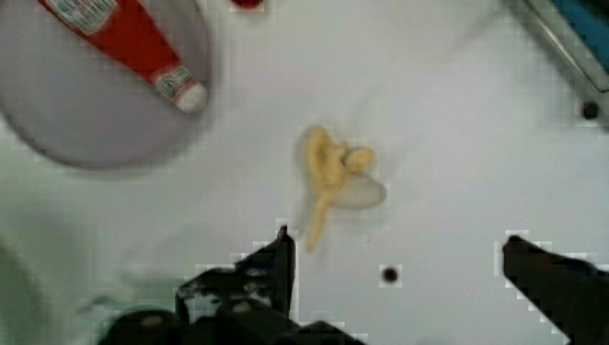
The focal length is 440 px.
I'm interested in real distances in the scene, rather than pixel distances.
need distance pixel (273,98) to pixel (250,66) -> 4.3 cm or so.
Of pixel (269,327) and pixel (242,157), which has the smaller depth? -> It's pixel (269,327).
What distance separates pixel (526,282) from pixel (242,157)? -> Around 37.2 cm.
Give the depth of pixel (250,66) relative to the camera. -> The camera is 49.3 cm from pixel (250,66).
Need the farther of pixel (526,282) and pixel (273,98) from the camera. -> Pixel (273,98) is further away.
